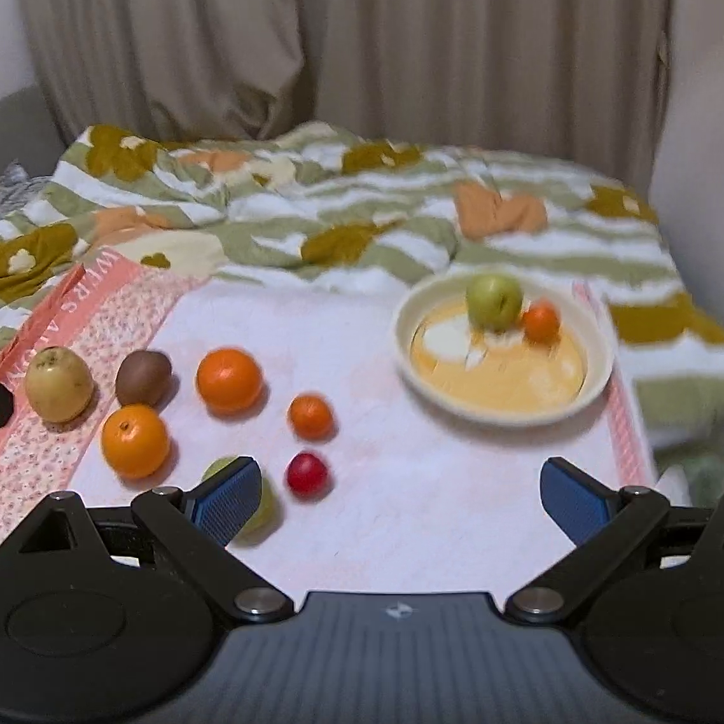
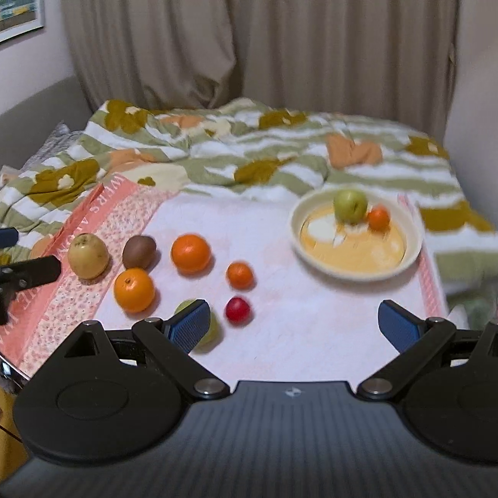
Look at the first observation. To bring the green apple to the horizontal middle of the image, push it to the left.
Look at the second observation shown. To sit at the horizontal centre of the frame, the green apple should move left.
